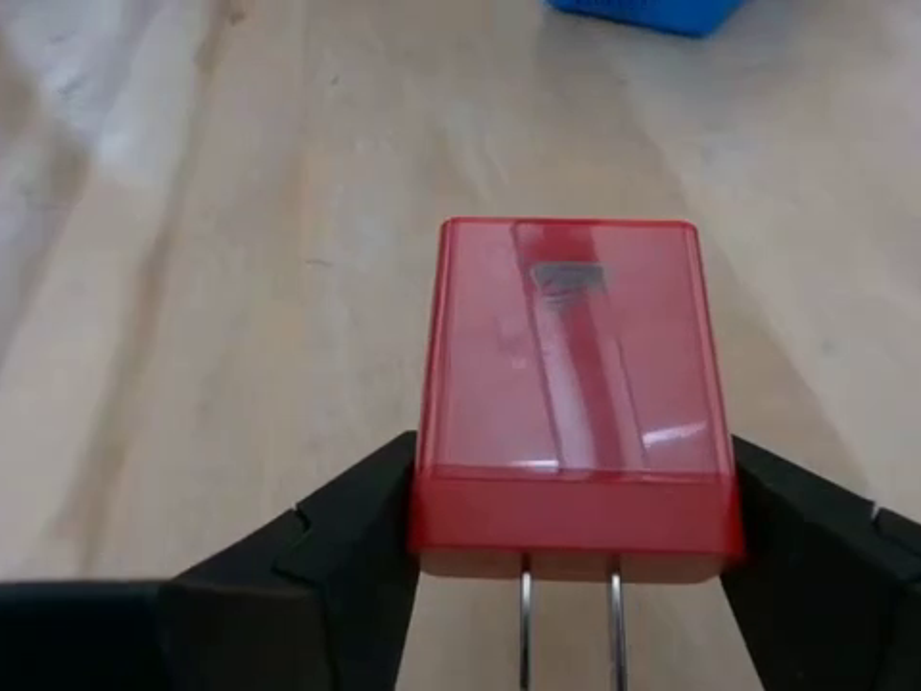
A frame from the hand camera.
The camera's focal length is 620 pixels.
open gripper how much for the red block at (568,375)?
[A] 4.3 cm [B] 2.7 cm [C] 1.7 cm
A
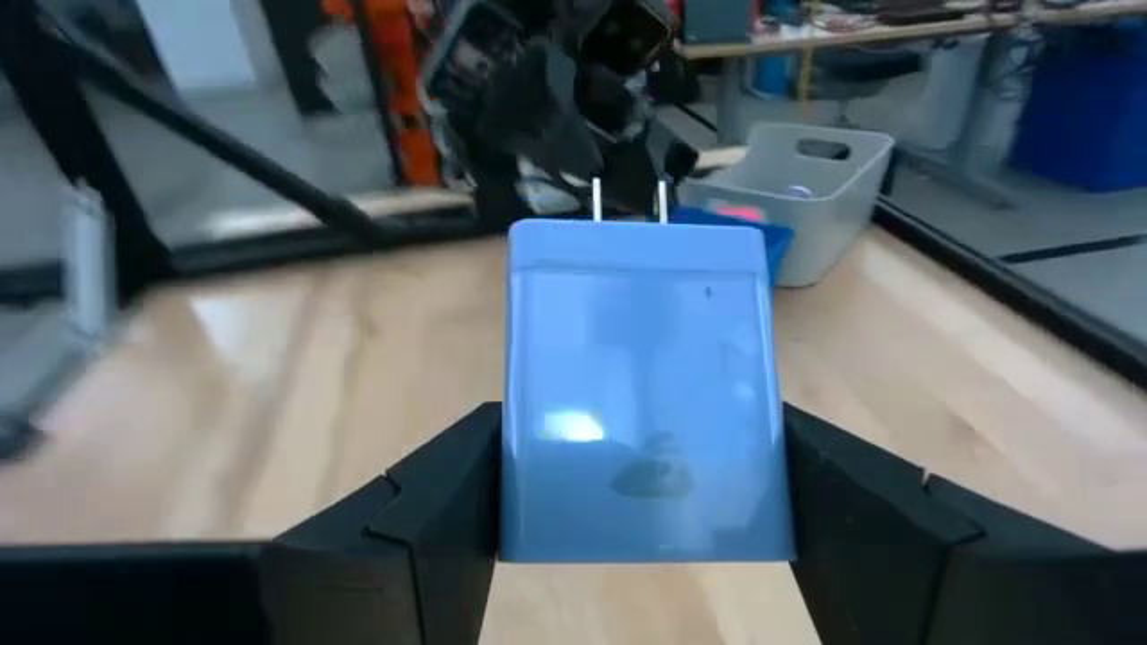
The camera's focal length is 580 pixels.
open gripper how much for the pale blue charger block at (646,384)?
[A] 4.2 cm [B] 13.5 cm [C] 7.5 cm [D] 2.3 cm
A
